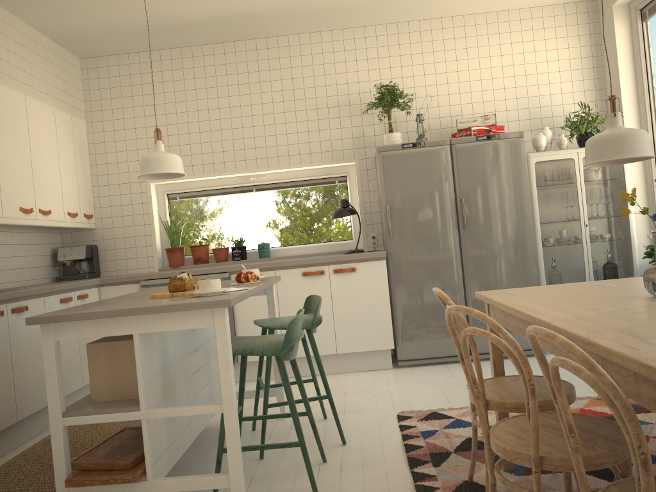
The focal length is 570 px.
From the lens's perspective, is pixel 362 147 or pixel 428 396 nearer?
pixel 428 396

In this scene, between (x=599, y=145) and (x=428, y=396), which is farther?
(x=428, y=396)

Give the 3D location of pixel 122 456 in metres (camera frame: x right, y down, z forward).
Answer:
(-0.83, 0.86, 2.28)

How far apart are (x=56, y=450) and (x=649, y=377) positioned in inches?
81.7

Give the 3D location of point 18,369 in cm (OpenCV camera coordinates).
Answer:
(-184, 76, 339)

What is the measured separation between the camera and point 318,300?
3.10 m

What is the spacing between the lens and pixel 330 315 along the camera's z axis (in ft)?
14.6

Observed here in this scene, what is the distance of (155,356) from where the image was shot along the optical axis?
236 cm

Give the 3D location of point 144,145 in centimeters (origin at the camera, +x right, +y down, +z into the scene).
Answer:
(-164, -86, 507)

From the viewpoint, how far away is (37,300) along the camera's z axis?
3.65m

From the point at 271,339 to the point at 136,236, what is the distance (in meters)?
3.09

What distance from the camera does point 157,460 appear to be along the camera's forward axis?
2276mm

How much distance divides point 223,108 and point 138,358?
3.29 metres

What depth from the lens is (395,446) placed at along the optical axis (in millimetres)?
2822

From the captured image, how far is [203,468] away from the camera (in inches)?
109

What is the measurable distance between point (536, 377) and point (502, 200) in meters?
2.35

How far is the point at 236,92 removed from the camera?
503 centimetres

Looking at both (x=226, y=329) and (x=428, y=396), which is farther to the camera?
(x=428, y=396)

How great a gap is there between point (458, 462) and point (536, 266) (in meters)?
2.29

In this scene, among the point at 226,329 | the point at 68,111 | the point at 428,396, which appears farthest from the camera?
the point at 68,111

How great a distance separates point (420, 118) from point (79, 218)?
9.71ft

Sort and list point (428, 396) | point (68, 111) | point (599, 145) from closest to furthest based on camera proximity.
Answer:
point (599, 145) < point (428, 396) < point (68, 111)

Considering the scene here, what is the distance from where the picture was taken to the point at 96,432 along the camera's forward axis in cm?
351
